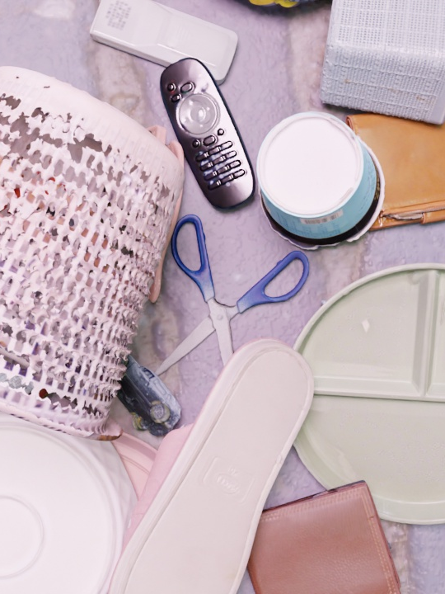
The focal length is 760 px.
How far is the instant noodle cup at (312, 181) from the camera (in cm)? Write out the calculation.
Opposite edges: (314, 112), (314, 249)
Actual size ~ 11.1 cm
Size in pixels = 249 - 112 = 137 px
Depth = focal length * actual size / size in pixels = 760 * 11.1 / 137 = 61.6 cm
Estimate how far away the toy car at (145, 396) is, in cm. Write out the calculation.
Opposite edges: (125, 363), (175, 427)
Actual size ~ 6.9 cm
Size in pixels = sqrt((175 - 125)**2 + (427 - 363)**2) = 81 px
Depth = focal length * actual size / size in pixels = 760 * 6.9 / 81 = 64.7 cm
